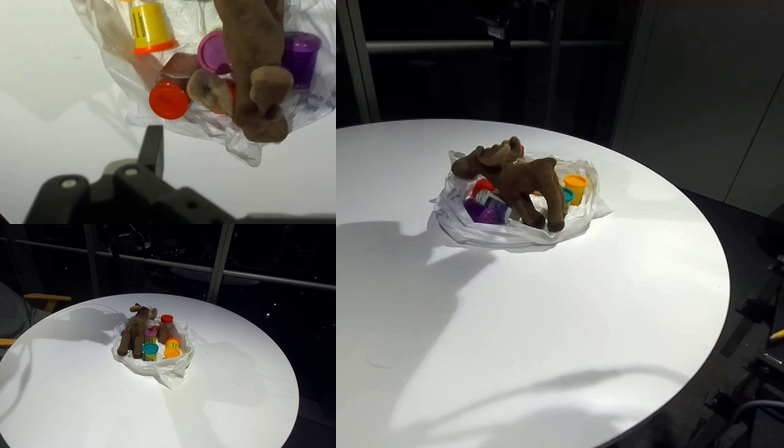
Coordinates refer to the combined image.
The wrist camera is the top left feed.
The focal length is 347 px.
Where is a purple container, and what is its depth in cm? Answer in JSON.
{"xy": [301, 59], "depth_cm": 39.6}
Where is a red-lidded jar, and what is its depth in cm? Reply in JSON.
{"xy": [169, 99], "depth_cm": 37.1}
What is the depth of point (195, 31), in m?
0.440
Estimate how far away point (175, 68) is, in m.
0.400
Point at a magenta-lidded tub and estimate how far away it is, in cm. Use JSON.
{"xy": [213, 52], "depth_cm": 39.8}
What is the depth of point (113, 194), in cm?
11.1
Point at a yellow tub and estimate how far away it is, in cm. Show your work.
Location: (151, 27)
Endpoints: (147, 4), (156, 51)
Size in pixels = sqrt((156 - 147)**2 + (51 - 4)**2) = 48 px
Physical size ~ 5.7 cm
Distance from the camera = focal length * physical size / size in pixels = 347 * 5.7 / 48 = 41.2 cm
